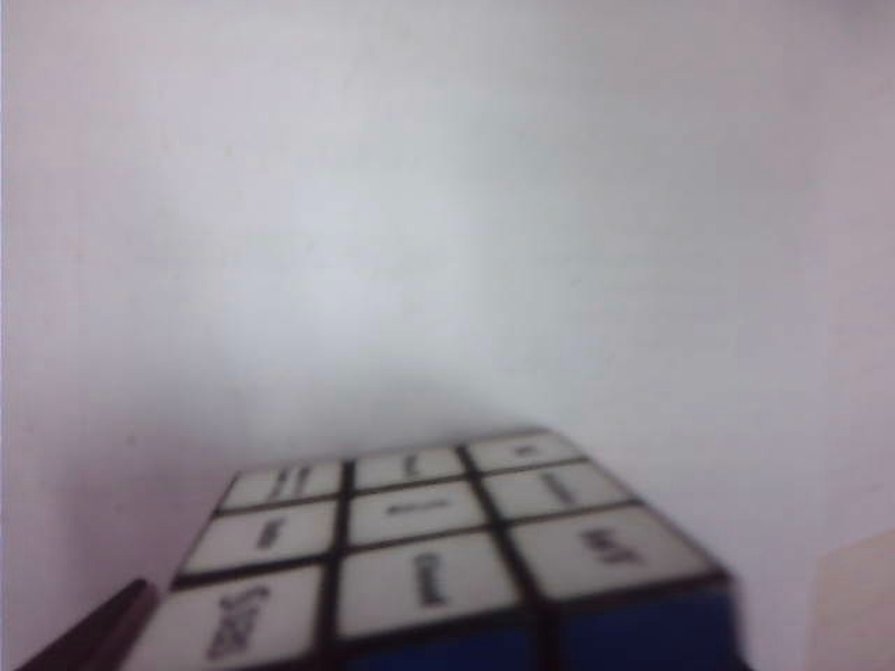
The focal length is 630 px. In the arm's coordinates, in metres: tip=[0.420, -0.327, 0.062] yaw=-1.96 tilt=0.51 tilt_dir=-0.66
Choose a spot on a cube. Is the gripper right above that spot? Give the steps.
Cube: pixel (434, 554)
Where the gripper would land: (391, 545)
Error right in the picture: about 0.001 m
Error up in the picture: about 0.016 m
Picture right, in the arm's axes = (cos(yaw), sin(yaw)) = (cos(-1.96), sin(-1.96)) = (-0.379, -0.925)
Picture up, in the arm's axes = (-sin(yaw), cos(yaw)) = (0.925, -0.379)
Move = error right * picture right + error up * picture up = 0.001 * (-0.379, -0.925) + 0.016 * (0.925, -0.379) = (0.014, -0.007) m
New position = tip + move = (0.420, -0.327) + (0.014, -0.007) = (0.434, -0.334) m
Length of the move = sqrt(0.014^2 + (-0.007)^2) = 0.016 m
Lined up (within 0.02 m)? 0.016 < 0.02, so yes
